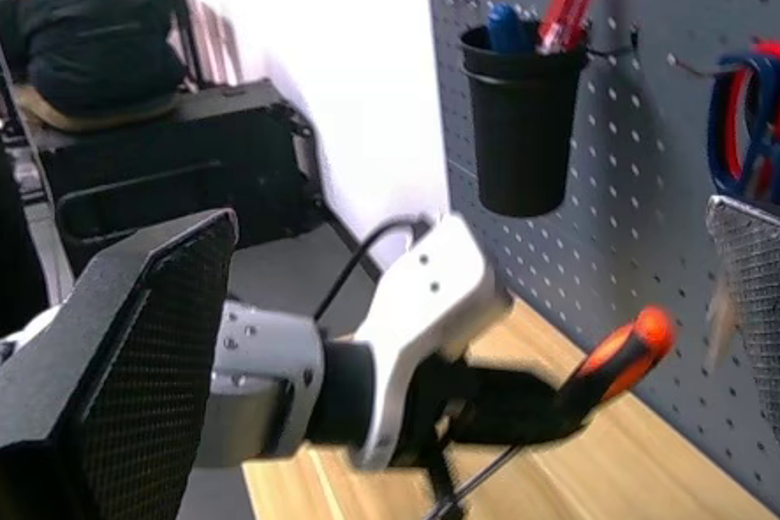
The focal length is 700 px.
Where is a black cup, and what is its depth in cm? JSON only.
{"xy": [522, 96], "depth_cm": 42.2}
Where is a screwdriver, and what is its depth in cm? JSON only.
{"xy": [632, 351], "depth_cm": 32.7}
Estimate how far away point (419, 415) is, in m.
0.30
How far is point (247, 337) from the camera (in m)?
0.28
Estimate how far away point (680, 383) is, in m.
0.51
